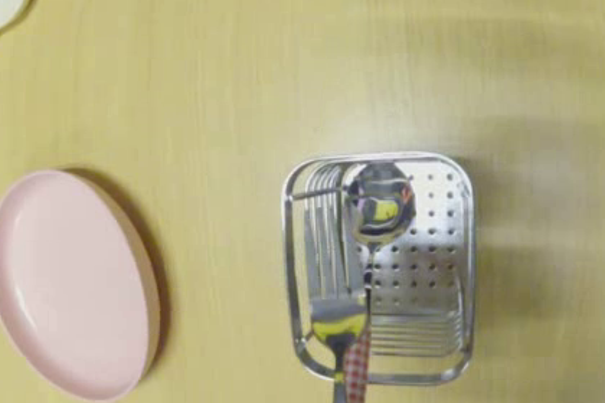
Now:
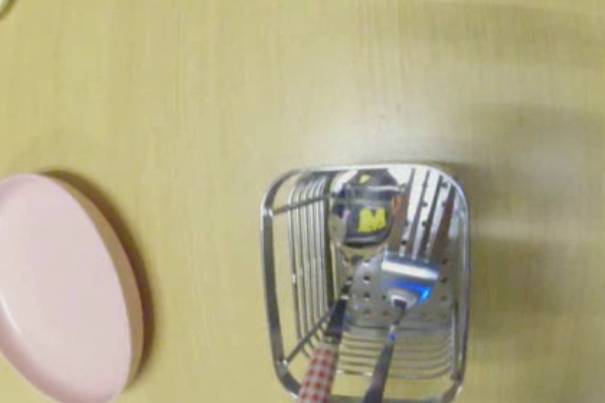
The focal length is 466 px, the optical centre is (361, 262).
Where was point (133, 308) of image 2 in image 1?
[150, 299]
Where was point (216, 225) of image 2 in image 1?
[233, 219]
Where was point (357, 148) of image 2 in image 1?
[369, 144]
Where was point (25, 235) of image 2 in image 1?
[44, 229]
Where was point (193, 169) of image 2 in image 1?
[211, 165]
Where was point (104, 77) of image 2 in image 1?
[124, 78]
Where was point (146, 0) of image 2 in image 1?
[164, 5]
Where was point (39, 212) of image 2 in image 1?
[59, 207]
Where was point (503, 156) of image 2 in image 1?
[506, 150]
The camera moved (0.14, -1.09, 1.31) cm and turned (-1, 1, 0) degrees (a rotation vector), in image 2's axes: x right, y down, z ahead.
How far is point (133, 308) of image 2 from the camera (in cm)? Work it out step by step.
Match in image 1: (150, 299)
Lens distortion: too large to triangulate
Estimated depth ≈ 29.0 cm
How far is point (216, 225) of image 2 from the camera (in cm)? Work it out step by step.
Match in image 1: (233, 219)
Lens distortion: too large to triangulate
Estimated depth ≈ 28.7 cm
